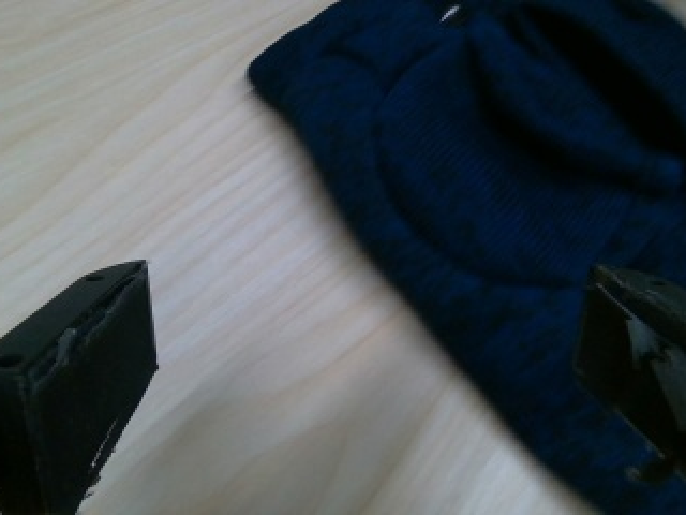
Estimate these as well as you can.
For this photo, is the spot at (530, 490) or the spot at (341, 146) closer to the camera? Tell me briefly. It looks like the spot at (530, 490) is nearer.
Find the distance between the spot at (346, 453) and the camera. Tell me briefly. The depth is 0.122 m.
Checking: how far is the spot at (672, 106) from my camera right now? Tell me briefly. Around 0.186 m.
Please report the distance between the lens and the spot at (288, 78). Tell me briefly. About 0.173 m.
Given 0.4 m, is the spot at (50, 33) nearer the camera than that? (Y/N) Y
